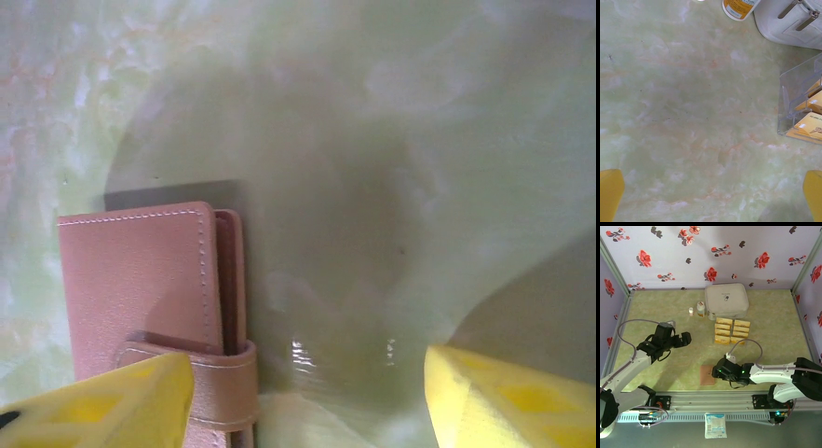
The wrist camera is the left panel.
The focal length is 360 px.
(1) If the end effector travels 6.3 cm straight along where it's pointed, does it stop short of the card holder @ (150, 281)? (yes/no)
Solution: No
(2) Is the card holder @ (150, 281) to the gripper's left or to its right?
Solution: left
